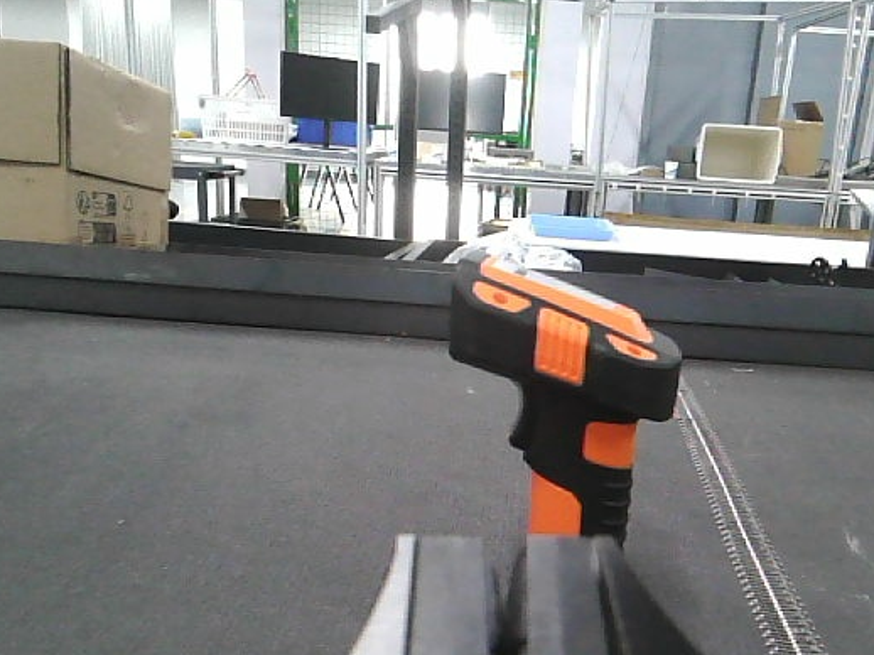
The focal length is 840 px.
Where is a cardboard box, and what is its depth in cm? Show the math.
Position in the image: (68, 135)
Endpoints: (59, 241), (71, 51)
Size in pixels = √((71 − 59)² + (241 − 51)²) = 190 px
Real size ≈ 21.1 cm
Distance from the camera = focal length × real size ÷ size in pixels = 840 × 21.1 ÷ 190 = 93.3 cm
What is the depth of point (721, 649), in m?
0.415
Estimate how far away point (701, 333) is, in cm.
92.8
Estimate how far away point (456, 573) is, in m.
0.105
